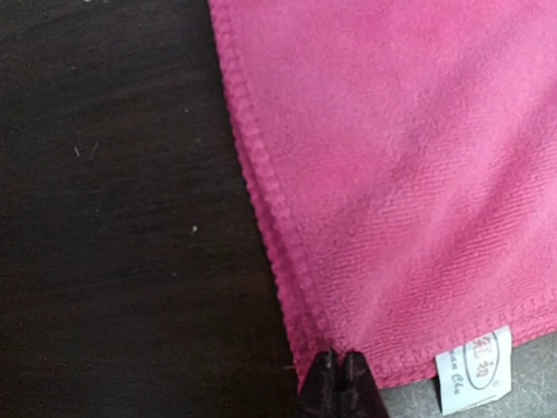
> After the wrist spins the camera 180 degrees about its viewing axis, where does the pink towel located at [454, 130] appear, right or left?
Left.
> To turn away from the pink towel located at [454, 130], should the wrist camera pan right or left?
Left.
